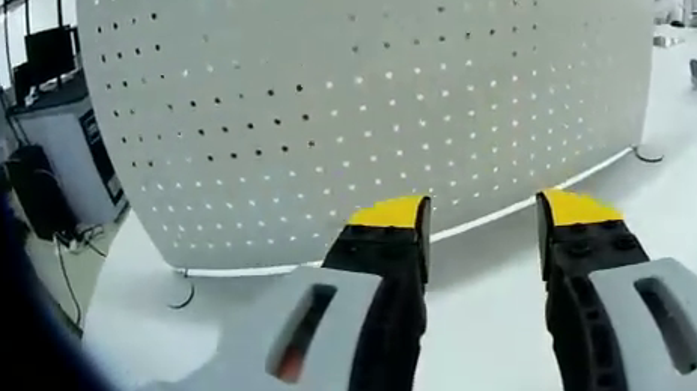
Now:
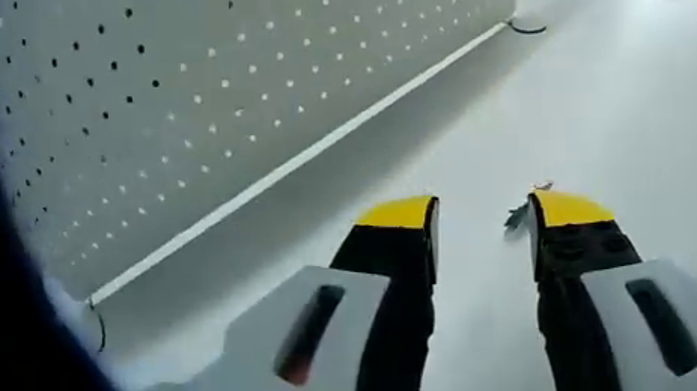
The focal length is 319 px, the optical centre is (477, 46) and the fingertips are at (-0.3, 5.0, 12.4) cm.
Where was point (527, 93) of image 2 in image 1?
[634, 218]
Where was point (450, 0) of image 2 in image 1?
[578, 119]
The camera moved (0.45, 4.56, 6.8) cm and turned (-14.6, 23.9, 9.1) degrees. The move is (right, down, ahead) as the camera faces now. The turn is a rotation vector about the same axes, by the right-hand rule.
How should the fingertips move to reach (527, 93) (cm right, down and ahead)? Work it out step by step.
Match in image 1: (634, 218)
Lens distortion: too large to triangulate
Estimated depth ≈ 32.1 cm
Right of the camera = (x - centre x) * depth / focal length = (527 - 477) * 32.1 / 319 = 5.0 cm
Down from the camera = (y - centre y) * depth / focal length = (93 - 46) * 32.1 / 319 = 4.7 cm
From the fingertips = (right, down, depth) - fingertips = (5.0, 4.7, 32.1) - (-0.3, 5.0, 12.4) = (5.3, -0.3, 19.7) cm
Would the fingertips close on that exact spot? no
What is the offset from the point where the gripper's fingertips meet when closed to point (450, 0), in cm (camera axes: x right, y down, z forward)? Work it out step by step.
Match in image 1: (578, 119)
Lens distortion: too large to triangulate
Estimated depth ≈ 36.4 cm
Right of the camera = (x - centre x) * depth / focal length = (450 - 477) * 36.4 / 319 = -3.1 cm
Down from the camera = (y - centre y) * depth / focal length = (0 - 46) * 36.4 / 319 = -5.2 cm
From the fingertips = (right, down, depth) - fingertips = (-3.1, -5.2, 36.4) - (-0.3, 5.0, 12.4) = (-2.8, -10.2, 24.0) cm
Would the fingertips close on that exact spot? no
